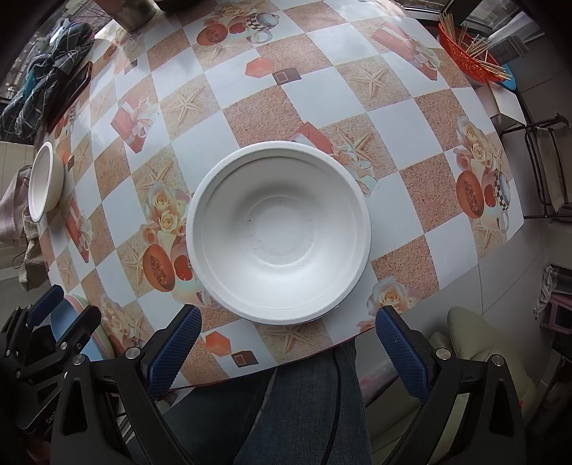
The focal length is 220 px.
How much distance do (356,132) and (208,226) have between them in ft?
0.495

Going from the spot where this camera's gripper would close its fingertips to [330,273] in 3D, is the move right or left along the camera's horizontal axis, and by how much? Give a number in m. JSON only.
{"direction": "right", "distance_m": 0.031}

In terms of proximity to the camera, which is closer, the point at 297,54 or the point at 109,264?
the point at 297,54

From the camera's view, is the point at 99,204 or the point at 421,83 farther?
the point at 99,204

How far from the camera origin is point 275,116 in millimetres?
179

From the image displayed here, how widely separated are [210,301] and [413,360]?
7.30 inches

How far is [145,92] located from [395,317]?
0.327m

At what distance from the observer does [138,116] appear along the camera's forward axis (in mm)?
184

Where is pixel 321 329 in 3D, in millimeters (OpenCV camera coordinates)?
(32, 81, 196)

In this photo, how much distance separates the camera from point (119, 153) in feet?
0.624

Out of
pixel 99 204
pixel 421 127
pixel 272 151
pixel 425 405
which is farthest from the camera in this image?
pixel 99 204

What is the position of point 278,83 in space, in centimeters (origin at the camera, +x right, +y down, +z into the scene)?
(-0.9, -15.6, 17.4)

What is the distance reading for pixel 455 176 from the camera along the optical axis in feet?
0.552

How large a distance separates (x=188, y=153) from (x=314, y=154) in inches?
5.09

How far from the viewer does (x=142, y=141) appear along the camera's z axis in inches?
7.40

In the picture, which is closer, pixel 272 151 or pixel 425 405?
pixel 425 405

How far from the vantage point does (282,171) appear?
0.155 m

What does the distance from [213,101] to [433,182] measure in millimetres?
230

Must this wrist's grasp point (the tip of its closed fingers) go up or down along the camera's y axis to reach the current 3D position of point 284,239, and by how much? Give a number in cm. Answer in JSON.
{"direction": "up", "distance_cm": 4.0}

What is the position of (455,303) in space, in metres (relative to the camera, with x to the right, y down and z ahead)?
(0.688, 0.245, 0.690)

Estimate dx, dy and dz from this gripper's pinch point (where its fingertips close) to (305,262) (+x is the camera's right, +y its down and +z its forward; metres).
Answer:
(0.013, -0.021, 0.054)

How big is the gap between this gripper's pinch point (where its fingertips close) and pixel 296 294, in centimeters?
4.0

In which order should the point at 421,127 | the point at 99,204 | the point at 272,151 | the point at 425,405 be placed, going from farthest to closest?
the point at 99,204, the point at 421,127, the point at 272,151, the point at 425,405

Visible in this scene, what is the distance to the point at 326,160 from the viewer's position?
13.4cm

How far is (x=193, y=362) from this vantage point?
211mm

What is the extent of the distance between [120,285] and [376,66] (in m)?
0.383

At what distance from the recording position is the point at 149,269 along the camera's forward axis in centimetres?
20.4
